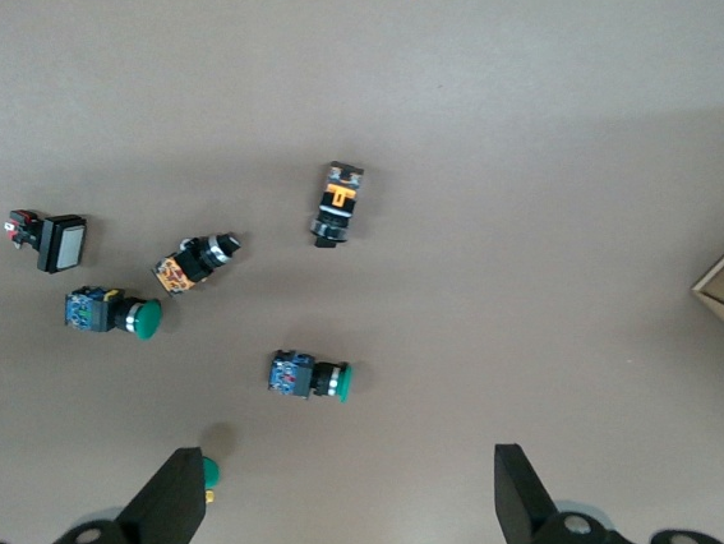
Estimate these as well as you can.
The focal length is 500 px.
Give a pixel on any green-capped push-buttons, and its distance along the optical axis in centimeters.
Answer:
(x=309, y=376), 48.2 cm
Estimate depth: the point at (x=291, y=102). Reply in plain English.
Answer:
Approximately 43.7 cm.
What distance is the point at (x=393, y=156) from the camera at? Reply in plain English.
Answer:
About 44.7 cm.
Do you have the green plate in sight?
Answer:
nope
